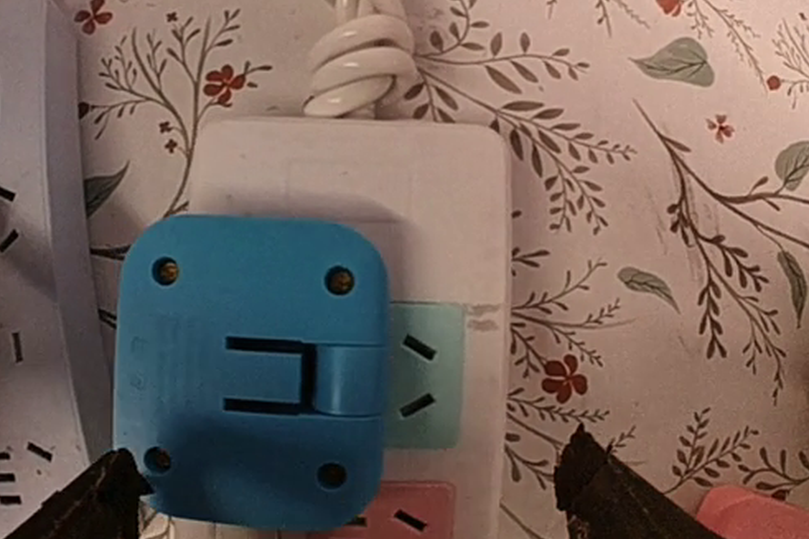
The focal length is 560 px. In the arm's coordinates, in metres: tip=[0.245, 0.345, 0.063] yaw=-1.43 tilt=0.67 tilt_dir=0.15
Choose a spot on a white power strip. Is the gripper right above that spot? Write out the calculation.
White power strip: pixel (447, 198)
Where the gripper would land: (351, 469)
Error right in the picture ~ 0.023 m
Error up in the picture ~ 0.057 m
Picture right, in the arm's axes = (cos(yaw), sin(yaw)) = (cos(-1.43), sin(-1.43)) = (0.140, -0.990)
Picture up, in the arm's axes = (-sin(yaw), cos(yaw)) = (0.990, 0.140)
Move = error right * picture right + error up * picture up = 0.023 * (0.140, -0.990) + 0.057 * (0.990, 0.140) = (0.060, -0.015) m
Goal = tip + move = (0.245, 0.345) + (0.060, -0.015) = (0.305, 0.330) m
Distance to move = sqrt(0.060**2 + (-0.015)**2) = 0.062 m
Lined up (within 0.02 m)? 0.062 >= 0.02, so no
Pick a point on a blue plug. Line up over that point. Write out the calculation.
Blue plug: pixel (249, 370)
Where the gripper would land: (351, 469)
Error right in the picture ~ -0.020 m
Error up in the picture ~ 0.021 m
Picture right, in the arm's axes = (cos(yaw), sin(yaw)) = (cos(-1.43), sin(-1.43)) = (0.140, -0.990)
Picture up, in the arm's axes = (-sin(yaw), cos(yaw)) = (0.990, 0.140)
Move = error right * picture right + error up * picture up = -0.020 * (0.140, -0.990) + 0.021 * (0.990, 0.140) = (0.018, 0.023) m
Goal = tip + move = (0.245, 0.345) + (0.018, 0.023) = (0.263, 0.368) m
Distance to move = sqrt(0.018**2 + 0.023**2) = 0.029 m
Lined up before the move (within 0.02 m)? 0.029 >= 0.02, so no
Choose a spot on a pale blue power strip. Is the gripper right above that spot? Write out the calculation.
Pale blue power strip: pixel (12, 165)
Where the gripper would land: (351, 469)
Error right in the picture ~ -0.092 m
Error up in the picture ~ 0.071 m
Picture right, in the arm's axes = (cos(yaw), sin(yaw)) = (cos(-1.43), sin(-1.43)) = (0.140, -0.990)
Picture up, in the arm's axes = (-sin(yaw), cos(yaw)) = (0.990, 0.140)
Move = error right * picture right + error up * picture up = -0.092 * (0.140, -0.990) + 0.071 * (0.990, 0.140) = (0.057, 0.101) m
Goal = tip + move = (0.245, 0.345) + (0.057, 0.101) = (0.302, 0.446) m
Distance to move = sqrt(0.057**2 + 0.101**2) = 0.116 m
Lined up (within 0.02 m)? 0.116 >= 0.02, so no
